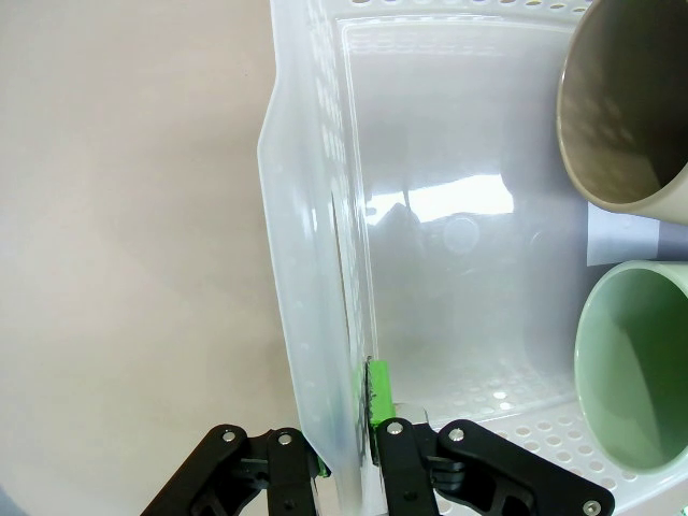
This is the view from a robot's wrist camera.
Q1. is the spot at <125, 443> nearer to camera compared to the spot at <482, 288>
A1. no

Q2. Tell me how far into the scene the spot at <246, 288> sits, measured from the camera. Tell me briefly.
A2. Along the camera's viewing axis, the spot at <246, 288> is 17.5 cm out.

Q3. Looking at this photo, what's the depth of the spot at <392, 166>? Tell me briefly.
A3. Looking through the camera, the spot at <392, 166> is about 15.2 cm away.

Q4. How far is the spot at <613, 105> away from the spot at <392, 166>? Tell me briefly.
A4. From the spot at <613, 105> to the spot at <392, 166> it is 11.0 cm.

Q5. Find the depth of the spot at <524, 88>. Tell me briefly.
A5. The spot at <524, 88> sits 13.9 cm from the camera.

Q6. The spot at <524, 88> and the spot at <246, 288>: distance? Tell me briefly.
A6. From the spot at <524, 88> to the spot at <246, 288> it is 15.1 cm.

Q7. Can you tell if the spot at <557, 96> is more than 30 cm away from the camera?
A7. no

